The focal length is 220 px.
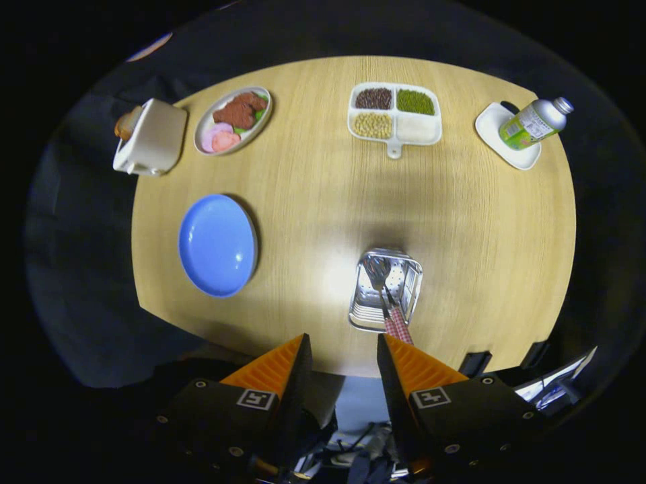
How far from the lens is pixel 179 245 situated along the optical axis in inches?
15.12

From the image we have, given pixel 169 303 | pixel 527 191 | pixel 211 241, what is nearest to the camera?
pixel 527 191

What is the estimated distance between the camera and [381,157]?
12.02 inches

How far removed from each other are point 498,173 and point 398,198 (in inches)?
7.15

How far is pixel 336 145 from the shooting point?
32.4cm

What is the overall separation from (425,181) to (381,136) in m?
0.10

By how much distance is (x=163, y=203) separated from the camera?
17.11 inches

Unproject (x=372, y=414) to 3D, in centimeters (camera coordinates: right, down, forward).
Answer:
(26.9, 122.7, 92.8)

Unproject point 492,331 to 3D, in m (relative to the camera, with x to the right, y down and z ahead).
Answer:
(0.278, 0.171, 0.257)

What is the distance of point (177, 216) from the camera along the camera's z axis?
1.374 ft

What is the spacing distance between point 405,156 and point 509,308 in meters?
0.33

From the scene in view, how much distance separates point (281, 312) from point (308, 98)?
458 mm

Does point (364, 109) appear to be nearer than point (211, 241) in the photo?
Yes

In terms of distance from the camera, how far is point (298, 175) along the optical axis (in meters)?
0.34

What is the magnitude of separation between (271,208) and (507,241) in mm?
385

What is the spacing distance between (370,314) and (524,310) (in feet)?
0.92

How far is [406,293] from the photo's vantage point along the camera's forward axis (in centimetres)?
28.8

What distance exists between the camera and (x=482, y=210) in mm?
263

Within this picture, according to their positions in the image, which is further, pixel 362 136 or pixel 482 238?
pixel 362 136

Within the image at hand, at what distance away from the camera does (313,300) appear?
342mm

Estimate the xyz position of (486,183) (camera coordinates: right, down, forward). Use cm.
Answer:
(24.6, -10.7, 25.9)

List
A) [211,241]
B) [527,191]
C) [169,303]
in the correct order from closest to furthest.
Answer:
[527,191] < [211,241] < [169,303]

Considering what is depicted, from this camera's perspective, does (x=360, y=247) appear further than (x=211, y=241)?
No
